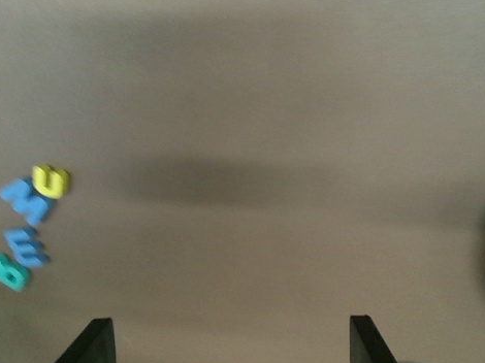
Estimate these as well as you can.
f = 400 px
### With respect to the blue letter at (31, 205), does a rightward slide of the gripper in the camera image move it toward it or away from it?
away from it

### Someone who gets it right says the blue letter at (31, 205) is on which side of the gripper in the camera view, right or left?
left

